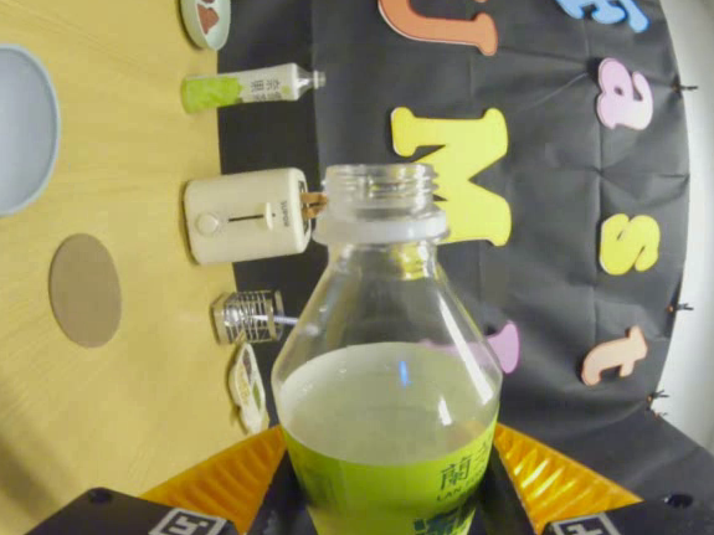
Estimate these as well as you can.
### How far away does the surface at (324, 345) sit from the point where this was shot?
Around 8.8 centimetres.

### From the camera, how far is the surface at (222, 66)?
Around 67.5 centimetres.

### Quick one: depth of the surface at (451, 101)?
The depth is 77.6 centimetres.

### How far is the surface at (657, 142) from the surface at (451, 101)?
Looks like 68.1 centimetres.

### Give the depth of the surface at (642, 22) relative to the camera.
I'd say 75.5 centimetres.

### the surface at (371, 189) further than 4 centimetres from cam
Yes.

